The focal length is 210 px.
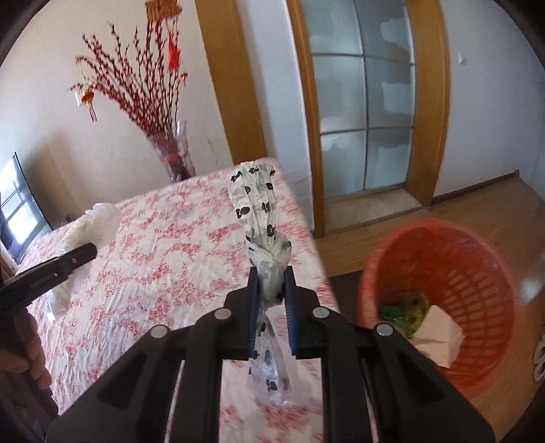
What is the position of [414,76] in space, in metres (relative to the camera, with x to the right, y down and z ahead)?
(1.030, -1.049, 0.956)

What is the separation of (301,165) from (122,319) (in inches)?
38.23

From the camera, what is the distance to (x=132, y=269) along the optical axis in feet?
0.966

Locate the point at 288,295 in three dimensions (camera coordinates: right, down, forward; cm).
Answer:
(0.8, 3.3, 9.2)

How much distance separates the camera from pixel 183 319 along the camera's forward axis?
0.220 m

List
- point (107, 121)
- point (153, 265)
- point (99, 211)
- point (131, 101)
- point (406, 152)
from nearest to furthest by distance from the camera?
1. point (99, 211)
2. point (153, 265)
3. point (131, 101)
4. point (107, 121)
5. point (406, 152)

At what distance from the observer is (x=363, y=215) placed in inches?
55.99

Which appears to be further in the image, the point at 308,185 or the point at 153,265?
the point at 308,185

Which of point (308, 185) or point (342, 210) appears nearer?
point (308, 185)

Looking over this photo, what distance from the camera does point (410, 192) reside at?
1515 millimetres

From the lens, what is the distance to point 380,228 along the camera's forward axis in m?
1.309

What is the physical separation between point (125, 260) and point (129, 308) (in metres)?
0.117

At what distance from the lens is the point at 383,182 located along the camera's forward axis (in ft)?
5.037

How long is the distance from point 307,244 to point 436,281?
0.981 ft

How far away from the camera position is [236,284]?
0.828 feet

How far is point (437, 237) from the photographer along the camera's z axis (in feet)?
0.901

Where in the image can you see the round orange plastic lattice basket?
(477, 259)

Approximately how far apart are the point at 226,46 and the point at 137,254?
2.632 ft

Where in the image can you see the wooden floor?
[477,204]
